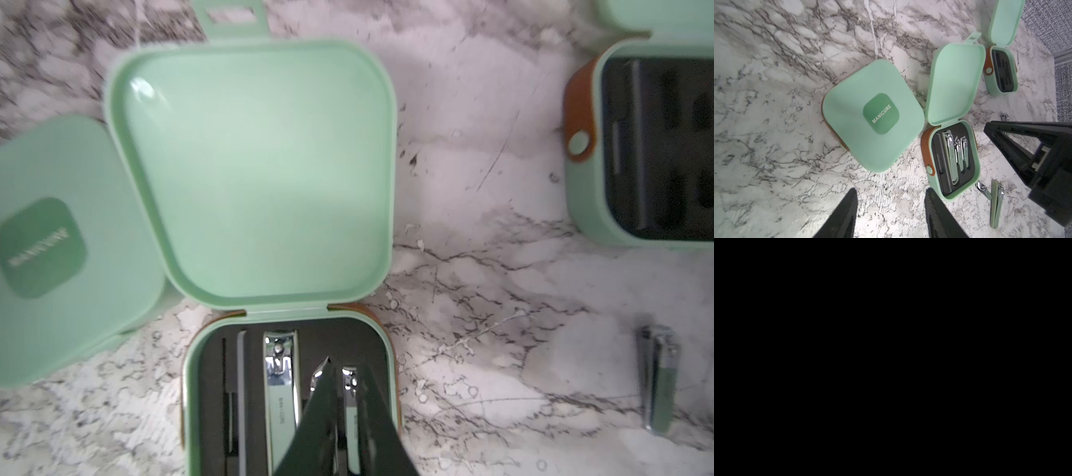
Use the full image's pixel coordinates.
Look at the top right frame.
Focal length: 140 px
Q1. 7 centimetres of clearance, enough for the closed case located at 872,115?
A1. no

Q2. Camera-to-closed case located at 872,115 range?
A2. 15.6 centimetres

